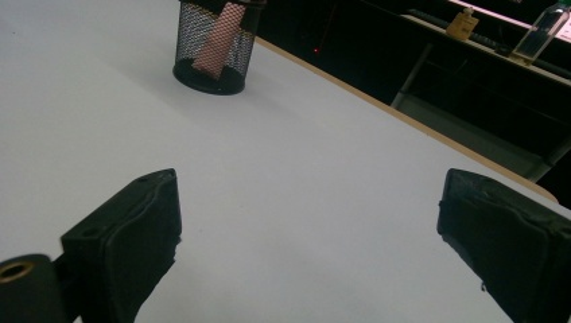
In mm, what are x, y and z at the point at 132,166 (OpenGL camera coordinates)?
(-105, -3, -201)

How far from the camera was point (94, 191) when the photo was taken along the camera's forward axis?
0.175 meters

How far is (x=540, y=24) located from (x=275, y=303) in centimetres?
135.7

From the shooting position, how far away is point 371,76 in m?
1.688

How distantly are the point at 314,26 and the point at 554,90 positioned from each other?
1.275 m

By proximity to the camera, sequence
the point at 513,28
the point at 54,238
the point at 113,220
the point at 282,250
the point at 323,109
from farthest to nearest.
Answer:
the point at 513,28 > the point at 323,109 > the point at 282,250 > the point at 54,238 > the point at 113,220

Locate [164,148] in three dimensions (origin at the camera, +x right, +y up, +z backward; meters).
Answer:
(-0.093, 0.010, -0.226)

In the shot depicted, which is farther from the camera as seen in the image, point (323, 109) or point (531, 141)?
point (531, 141)

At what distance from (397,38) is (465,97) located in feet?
1.577

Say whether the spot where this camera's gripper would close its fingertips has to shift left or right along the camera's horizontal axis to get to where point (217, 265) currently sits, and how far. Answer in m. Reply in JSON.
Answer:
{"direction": "left", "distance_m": 0.046}

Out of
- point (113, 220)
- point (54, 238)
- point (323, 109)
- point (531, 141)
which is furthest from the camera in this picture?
point (531, 141)

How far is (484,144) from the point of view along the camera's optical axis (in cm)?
153.1

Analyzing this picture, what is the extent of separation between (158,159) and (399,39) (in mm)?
1625

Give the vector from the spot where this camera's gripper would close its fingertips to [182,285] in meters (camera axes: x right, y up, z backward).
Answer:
(-0.061, -0.057, -0.035)

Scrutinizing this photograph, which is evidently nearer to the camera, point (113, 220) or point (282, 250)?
point (113, 220)

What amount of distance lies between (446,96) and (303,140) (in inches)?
62.88

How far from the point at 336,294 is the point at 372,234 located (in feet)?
0.213

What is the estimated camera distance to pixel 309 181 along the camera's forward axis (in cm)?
25.0

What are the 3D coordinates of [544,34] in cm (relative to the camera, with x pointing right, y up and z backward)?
(90.2, 44.1, -101.2)

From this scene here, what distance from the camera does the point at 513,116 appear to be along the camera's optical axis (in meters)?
1.459

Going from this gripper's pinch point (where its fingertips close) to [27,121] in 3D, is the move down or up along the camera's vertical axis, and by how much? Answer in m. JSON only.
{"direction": "up", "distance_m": 0.034}

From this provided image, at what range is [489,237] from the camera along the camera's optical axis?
0.071 meters

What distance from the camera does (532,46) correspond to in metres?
1.038

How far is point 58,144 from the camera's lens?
0.195 metres

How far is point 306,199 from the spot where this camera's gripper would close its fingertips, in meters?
0.120

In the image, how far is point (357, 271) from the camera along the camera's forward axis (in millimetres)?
189

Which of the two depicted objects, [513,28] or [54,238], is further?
[513,28]
